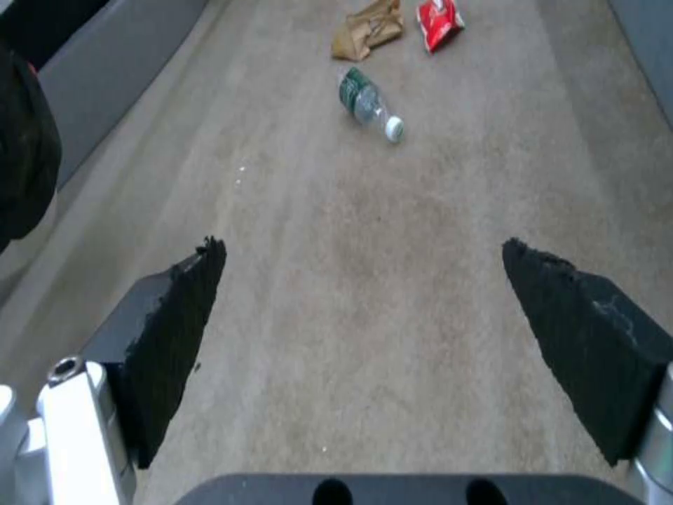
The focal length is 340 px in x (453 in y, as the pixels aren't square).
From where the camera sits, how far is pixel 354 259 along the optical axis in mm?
528

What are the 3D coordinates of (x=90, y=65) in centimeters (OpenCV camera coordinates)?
(-68.3, -39.6, 94.0)

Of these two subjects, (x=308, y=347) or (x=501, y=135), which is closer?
(x=308, y=347)

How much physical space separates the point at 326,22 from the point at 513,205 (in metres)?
0.718

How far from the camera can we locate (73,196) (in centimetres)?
87.0

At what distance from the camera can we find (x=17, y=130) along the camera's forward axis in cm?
39.2

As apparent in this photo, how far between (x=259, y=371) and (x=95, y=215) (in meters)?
0.590

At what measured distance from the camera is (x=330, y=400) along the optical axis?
16.87 inches

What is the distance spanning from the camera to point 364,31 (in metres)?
0.809

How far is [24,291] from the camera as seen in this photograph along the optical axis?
0.722m

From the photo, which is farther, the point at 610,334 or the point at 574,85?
the point at 574,85

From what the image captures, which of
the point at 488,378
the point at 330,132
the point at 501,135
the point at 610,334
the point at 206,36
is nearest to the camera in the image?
the point at 610,334

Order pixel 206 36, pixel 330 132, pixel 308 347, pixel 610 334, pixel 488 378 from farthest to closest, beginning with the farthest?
pixel 206 36, pixel 330 132, pixel 308 347, pixel 488 378, pixel 610 334

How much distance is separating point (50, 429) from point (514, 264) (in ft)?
0.414

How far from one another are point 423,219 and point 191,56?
97.4cm

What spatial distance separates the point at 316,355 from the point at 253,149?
1.421 feet

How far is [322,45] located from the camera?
2.974 ft

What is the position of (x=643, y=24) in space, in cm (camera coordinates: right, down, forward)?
(48.6, -27.5, 53.8)

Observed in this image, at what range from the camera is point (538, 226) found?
1.538 feet

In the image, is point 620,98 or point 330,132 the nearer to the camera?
point 620,98

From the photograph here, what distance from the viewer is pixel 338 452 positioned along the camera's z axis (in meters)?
0.396

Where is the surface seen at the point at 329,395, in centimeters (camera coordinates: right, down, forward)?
(-1.0, 13.3, 43.2)

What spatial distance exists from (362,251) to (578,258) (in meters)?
0.286
